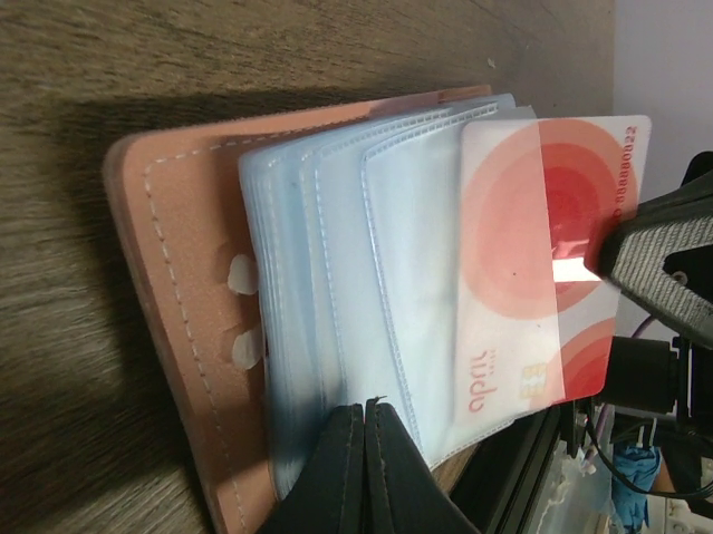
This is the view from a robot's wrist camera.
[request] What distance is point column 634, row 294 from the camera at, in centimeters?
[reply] 12.1
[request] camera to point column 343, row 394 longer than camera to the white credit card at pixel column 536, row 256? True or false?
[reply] False.
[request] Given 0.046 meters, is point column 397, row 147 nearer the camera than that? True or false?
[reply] False.
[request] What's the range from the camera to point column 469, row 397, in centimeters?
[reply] 12.7
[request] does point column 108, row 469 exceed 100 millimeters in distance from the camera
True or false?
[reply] False.
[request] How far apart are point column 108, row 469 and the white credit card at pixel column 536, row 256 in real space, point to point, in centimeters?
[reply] 10.7
